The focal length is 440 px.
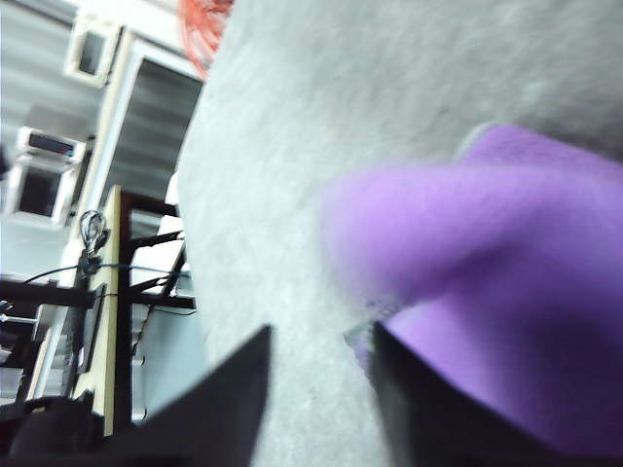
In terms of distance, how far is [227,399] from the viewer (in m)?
0.08

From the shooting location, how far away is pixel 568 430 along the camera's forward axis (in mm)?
114

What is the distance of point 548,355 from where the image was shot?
12.0cm

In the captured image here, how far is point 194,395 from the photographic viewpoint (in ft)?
0.28

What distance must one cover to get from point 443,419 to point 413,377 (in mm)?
16

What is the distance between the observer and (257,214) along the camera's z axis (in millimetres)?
343

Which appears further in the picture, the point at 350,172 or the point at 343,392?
the point at 350,172

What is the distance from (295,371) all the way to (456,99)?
16.4 centimetres

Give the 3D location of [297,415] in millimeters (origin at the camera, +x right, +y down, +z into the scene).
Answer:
(-12, 99, 238)

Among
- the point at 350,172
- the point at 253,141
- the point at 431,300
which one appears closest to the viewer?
the point at 431,300

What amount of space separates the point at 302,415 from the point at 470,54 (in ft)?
0.63

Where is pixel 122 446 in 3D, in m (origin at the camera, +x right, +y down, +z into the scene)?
(-0.031, 0.033, 0.069)

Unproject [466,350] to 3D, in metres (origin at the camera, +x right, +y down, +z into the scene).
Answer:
(0.046, 0.037, 0.139)

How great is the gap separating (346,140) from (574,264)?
0.16m

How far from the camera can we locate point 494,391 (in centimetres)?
13.1

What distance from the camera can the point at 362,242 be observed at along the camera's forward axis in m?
0.22

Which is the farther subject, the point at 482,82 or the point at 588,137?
the point at 482,82

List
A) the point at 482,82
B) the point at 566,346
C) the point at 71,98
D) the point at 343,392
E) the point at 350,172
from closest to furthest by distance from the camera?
the point at 566,346 < the point at 482,82 < the point at 343,392 < the point at 350,172 < the point at 71,98

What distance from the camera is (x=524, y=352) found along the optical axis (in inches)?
4.94

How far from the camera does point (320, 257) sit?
25.2 cm

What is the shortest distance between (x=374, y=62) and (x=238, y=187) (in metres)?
0.19

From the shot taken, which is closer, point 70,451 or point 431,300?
point 431,300

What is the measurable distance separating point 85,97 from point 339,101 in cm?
252.1
